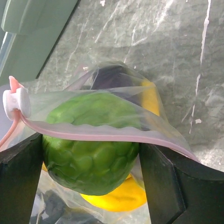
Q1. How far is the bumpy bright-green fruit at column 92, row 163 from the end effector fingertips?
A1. 3.0cm from the fingertips.

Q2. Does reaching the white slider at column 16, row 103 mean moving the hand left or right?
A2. Left.

